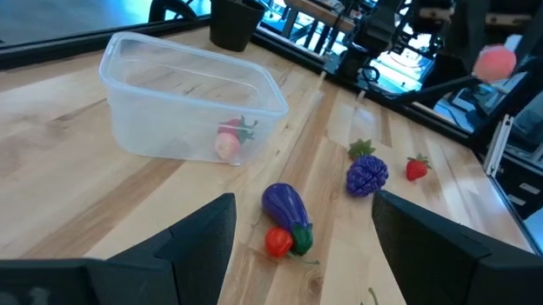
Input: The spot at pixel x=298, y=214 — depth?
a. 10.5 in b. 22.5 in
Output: a
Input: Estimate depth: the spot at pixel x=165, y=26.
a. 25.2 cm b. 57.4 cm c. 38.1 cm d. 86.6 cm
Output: b
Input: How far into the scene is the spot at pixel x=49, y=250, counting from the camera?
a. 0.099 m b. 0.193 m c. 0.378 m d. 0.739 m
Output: b
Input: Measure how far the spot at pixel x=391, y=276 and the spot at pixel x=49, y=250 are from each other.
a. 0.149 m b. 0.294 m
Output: b
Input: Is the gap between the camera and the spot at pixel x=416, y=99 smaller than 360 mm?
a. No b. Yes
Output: a
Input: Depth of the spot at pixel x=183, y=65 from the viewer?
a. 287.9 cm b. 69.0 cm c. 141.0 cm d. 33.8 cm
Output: d
